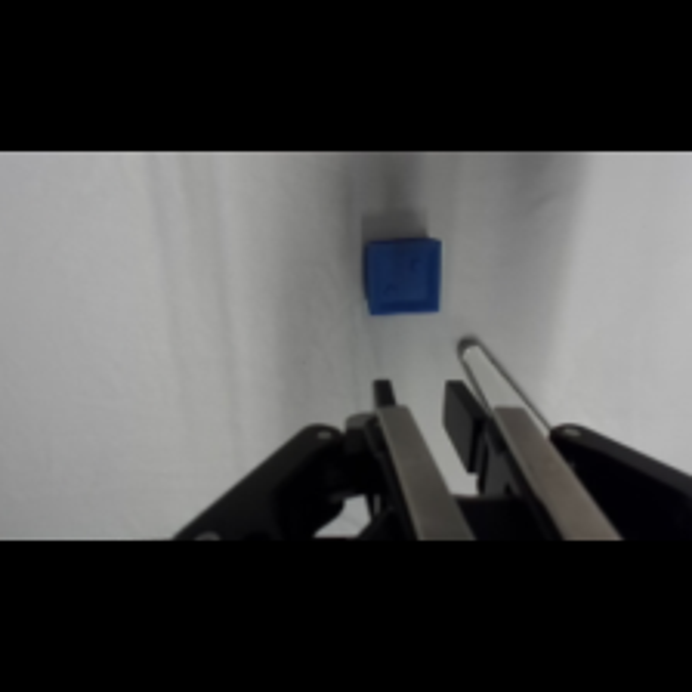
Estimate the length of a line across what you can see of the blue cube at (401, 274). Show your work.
Real span ≈ 6.1 cm
Opposite edges: (362, 274), (440, 274)
Apparent span = 440 − 362 = 78 px
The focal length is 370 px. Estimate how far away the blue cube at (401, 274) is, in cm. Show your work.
Distance from the camera = focal length × real span / apparent span = 370 × 6.1 / 78 = 28.9 cm
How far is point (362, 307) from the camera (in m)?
0.348
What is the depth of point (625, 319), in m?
0.352
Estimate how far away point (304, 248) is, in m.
0.332
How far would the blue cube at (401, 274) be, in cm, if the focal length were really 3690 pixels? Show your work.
Distance from the camera = focal length × real span / apparent span = 3690 × 6.1 / 78 = 288.6 cm
